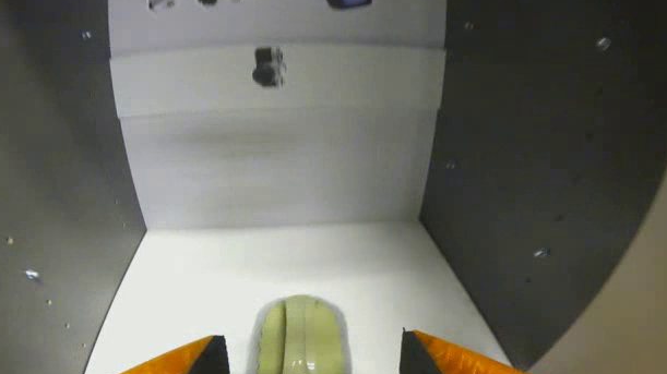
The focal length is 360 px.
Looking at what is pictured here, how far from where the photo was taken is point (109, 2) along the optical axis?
0.253 meters

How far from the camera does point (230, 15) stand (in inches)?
11.33

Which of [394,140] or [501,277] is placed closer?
[501,277]

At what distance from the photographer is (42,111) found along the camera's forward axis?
0.611ft

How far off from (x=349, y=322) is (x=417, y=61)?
0.291 meters

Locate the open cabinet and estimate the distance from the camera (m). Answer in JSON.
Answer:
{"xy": [284, 167], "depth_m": 0.375}

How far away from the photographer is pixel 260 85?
1.065 feet

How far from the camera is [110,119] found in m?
0.297

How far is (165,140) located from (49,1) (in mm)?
204

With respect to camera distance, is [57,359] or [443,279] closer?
[57,359]

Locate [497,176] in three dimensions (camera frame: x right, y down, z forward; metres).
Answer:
(0.136, -0.011, 0.275)

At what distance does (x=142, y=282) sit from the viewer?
306mm

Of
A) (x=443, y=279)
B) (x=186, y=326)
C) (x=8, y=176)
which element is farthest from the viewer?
(x=443, y=279)

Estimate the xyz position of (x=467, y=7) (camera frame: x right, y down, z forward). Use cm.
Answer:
(12.7, -19.1, 27.6)

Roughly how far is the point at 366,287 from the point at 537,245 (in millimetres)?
167

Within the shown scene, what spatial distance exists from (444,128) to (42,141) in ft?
1.192

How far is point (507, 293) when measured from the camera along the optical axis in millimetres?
257

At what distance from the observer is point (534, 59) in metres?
0.210
